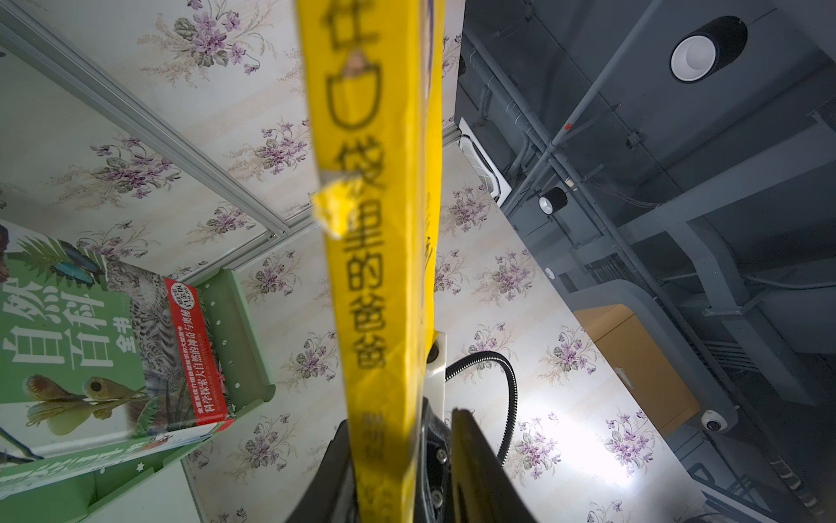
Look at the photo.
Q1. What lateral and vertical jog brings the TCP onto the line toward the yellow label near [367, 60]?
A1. Left 0.6 cm; up 9.2 cm.

